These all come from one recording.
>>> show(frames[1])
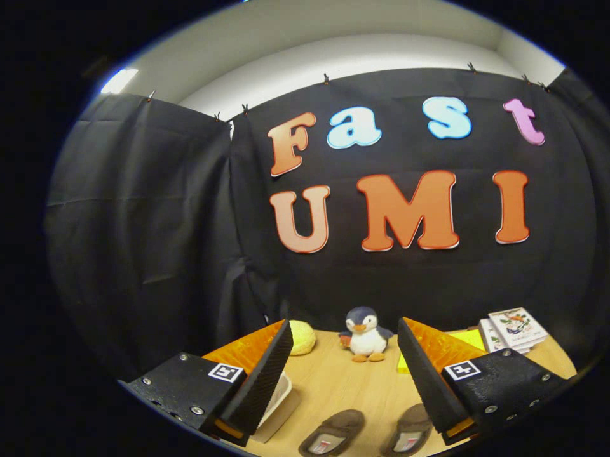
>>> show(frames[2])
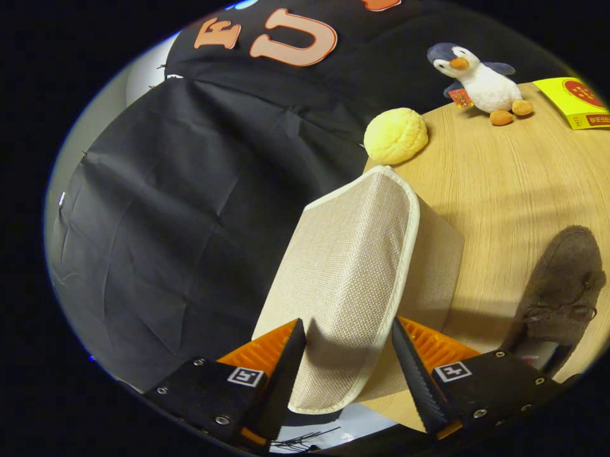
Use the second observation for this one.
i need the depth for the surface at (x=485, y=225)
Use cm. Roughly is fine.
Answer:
20
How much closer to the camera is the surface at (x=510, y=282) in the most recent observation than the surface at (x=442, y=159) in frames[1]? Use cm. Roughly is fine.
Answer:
46
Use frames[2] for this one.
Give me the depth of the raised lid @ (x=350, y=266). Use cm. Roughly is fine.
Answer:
13
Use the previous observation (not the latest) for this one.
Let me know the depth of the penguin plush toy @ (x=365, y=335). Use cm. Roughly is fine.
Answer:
54
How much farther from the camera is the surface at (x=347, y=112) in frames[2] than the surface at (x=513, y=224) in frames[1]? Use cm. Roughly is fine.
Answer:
29
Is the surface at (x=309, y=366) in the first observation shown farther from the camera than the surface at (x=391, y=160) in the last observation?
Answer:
Yes
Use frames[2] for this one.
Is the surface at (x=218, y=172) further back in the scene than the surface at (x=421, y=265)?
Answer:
Yes
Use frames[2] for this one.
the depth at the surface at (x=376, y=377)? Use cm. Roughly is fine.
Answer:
12
